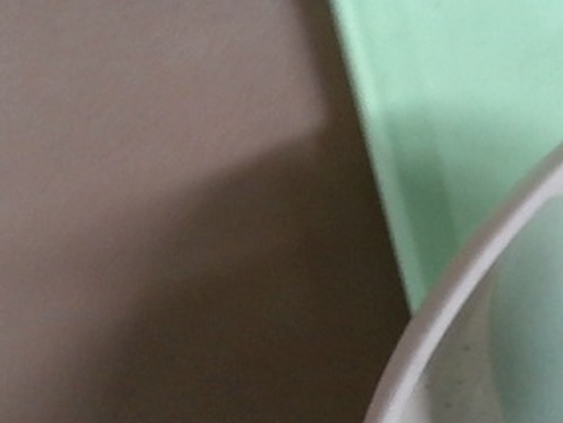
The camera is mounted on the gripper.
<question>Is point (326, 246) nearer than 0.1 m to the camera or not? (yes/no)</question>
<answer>No</answer>
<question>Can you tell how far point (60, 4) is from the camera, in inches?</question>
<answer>7.6 in</answer>
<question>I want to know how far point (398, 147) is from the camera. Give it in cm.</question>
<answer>22.0 cm</answer>
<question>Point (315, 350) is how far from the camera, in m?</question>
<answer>0.227 m</answer>
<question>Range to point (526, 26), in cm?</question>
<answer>22.3 cm</answer>
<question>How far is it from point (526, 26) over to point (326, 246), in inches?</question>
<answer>3.4 in</answer>
